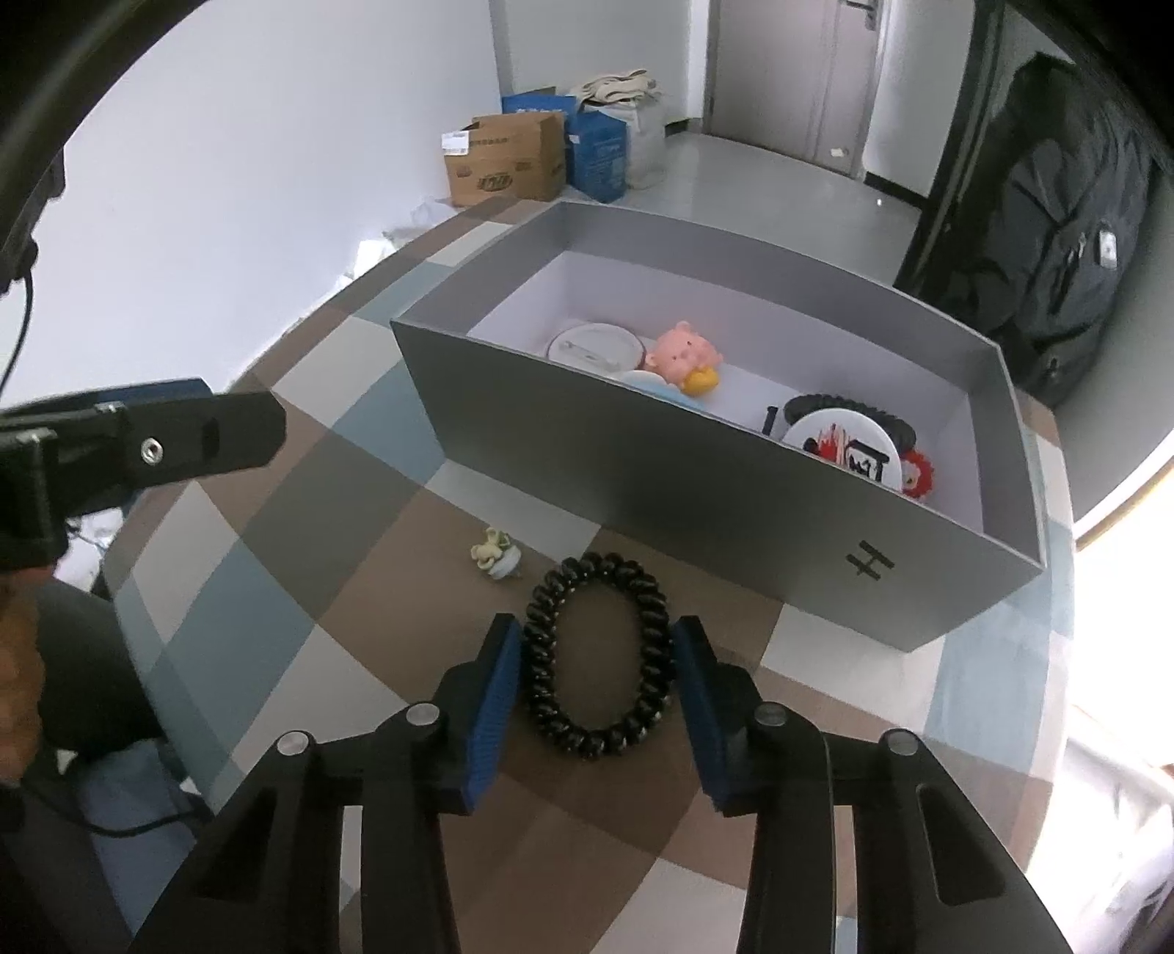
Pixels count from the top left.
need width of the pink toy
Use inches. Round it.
About 1 inch

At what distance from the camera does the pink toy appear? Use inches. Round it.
About 6 inches

